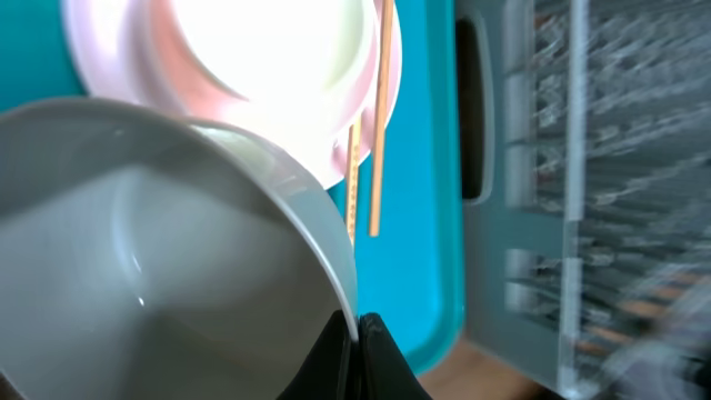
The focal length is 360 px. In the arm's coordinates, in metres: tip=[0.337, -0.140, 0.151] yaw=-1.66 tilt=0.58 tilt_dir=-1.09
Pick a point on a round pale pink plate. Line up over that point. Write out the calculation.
Round pale pink plate: at (102, 22)
Where the gripper would land: (287, 267)
Offset right in the picture ≈ -0.061 m
Offset up in the picture ≈ 0.105 m
Picture right, in the arm's axes = (cos(yaw), sin(yaw)) = (cos(-1.66), sin(-1.66)) = (-0.089, -0.996)
Picture up, in the arm's axes = (-sin(yaw), cos(yaw)) = (0.996, -0.089)
Move = offset right × picture right + offset up × picture up = -0.061 × (-0.089, -0.996) + 0.105 × (0.996, -0.089) = (0.110, 0.051) m
New position = tip + move = (0.337, -0.140) + (0.110, 0.051) = (0.447, -0.089) m
Distance to move = √(0.110² + 0.051²) = 0.121 m
Lined up to begin with (within 0.02 m)? 0.121 ≥ 0.02, so no
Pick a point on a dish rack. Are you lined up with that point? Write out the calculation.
Dish rack: at (539, 238)
Where the gripper would land: (287, 267)
Offset right in the picture ≈ 0.210 m
Offset up in the picture ≈ -0.021 m, after correcting for the viewing angle (in raw pixels, the point is above the landing spot)
Picture right, in the arm's axes = (cos(yaw), sin(yaw)) = (cos(-1.66), sin(-1.66)) = (-0.089, -0.996)
Picture up, in the arm's axes = (-sin(yaw), cos(yaw)) = (0.996, -0.089)
Move = offset right × picture right + offset up × picture up = 0.210 × (-0.089, -0.996) + (-0.021) × (0.996, -0.089) = (-0.040, -0.207) m
New position = tip + move = (0.337, -0.140) + (-0.040, -0.207) = (0.297, -0.347) m
Distance to move = √((-0.040)² + (-0.207)²) = 0.211 m
Lined up (within 0.02 m)? 0.211 ≥ 0.02, so no
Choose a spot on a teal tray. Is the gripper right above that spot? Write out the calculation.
Teal tray: at (411, 270)
Where the gripper would land: (287, 267)
Offset right in the picture ≈ 0.146 m
Offset up in the picture ≈ -0.060 m
Picture right, in the arm's axes = (cos(yaw), sin(yaw)) = (cos(-1.66), sin(-1.66)) = (-0.089, -0.996)
Picture up, in the arm's axes = (-sin(yaw), cos(yaw)) = (0.996, -0.089)
Move = offset right × picture right + offset up × picture up = 0.146 × (-0.089, -0.996) + (-0.060) × (0.996, -0.089) = (-0.073, -0.140) m
New position = tip + move = (0.337, -0.140) + (-0.073, -0.140) = (0.264, -0.280) m
Distance to move = √((-0.073)² + (-0.140)²) = 0.158 m
Lined up (within 0.02 m)? 0.158 ≥ 0.02, so no
